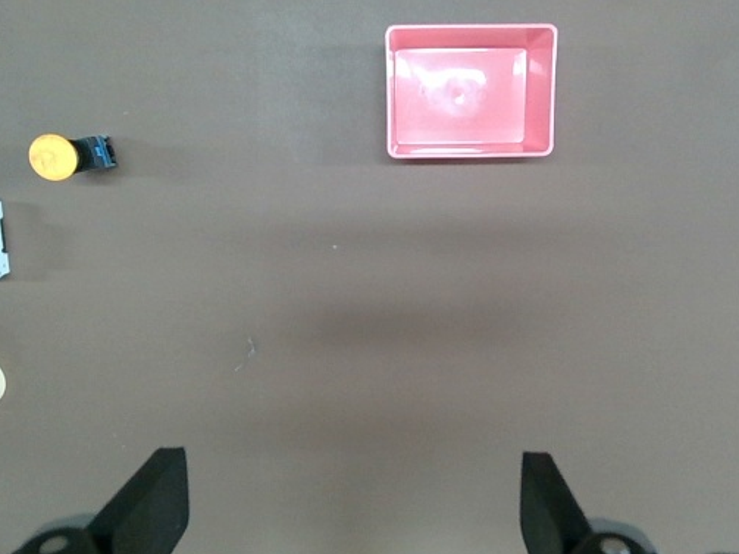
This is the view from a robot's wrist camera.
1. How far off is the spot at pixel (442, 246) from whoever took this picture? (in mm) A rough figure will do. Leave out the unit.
577
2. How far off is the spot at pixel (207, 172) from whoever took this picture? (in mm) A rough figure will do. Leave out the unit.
564
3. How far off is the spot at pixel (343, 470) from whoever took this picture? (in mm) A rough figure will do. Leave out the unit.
640
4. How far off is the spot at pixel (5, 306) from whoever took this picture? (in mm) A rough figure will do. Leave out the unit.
601
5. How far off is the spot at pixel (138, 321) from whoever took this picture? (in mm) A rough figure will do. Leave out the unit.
603
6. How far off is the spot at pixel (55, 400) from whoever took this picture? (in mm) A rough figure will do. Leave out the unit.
626
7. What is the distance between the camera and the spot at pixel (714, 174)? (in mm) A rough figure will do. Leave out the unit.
553
